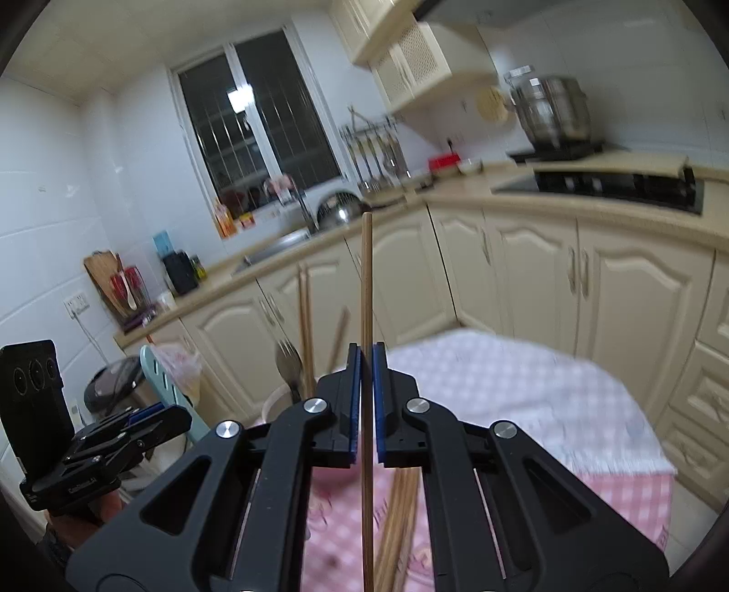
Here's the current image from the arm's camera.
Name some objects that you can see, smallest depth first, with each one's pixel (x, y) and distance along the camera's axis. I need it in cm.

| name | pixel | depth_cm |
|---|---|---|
| metal fork | [288, 361] | 29.2 |
| black gas stove | [569, 151] | 61.3 |
| stainless steel pot | [552, 110] | 63.0 |
| orange bottle | [224, 219] | 157.4 |
| metal faucet | [311, 224] | 158.7 |

